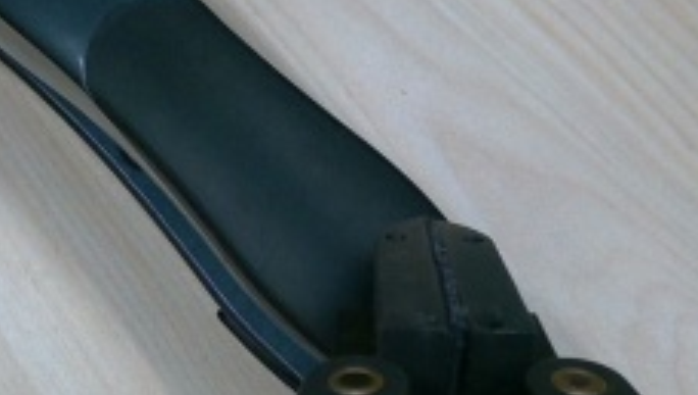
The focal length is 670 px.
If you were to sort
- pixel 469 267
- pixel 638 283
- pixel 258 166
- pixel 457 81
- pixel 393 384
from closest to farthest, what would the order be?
pixel 393 384
pixel 469 267
pixel 258 166
pixel 638 283
pixel 457 81

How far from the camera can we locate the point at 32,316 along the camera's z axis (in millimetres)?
185

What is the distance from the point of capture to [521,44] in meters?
0.211

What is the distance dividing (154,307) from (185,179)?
6.8cm

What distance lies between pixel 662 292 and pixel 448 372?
0.129 meters

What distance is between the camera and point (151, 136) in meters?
0.134

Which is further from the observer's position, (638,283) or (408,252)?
(638,283)

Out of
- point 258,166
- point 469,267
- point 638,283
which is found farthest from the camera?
point 638,283

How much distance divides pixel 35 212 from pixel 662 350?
0.182 m

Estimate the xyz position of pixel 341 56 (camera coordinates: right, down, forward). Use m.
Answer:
(-0.002, -0.044, 0.211)

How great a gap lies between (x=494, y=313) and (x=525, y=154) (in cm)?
12.3

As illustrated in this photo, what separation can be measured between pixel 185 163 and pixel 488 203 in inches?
3.81

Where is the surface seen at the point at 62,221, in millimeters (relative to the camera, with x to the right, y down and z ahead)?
(-83, 7, 194)

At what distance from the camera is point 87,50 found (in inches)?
6.14

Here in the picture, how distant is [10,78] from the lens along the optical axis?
21.0cm

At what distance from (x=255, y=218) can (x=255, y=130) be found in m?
0.020

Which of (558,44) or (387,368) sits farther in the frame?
(558,44)

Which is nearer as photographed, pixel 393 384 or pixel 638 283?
pixel 393 384

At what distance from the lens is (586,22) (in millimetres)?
214

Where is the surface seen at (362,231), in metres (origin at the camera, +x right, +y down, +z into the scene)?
(0.002, 0.006, 0.110)

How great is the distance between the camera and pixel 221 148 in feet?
0.418

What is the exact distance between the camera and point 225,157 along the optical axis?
12.6 cm

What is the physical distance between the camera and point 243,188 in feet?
0.402
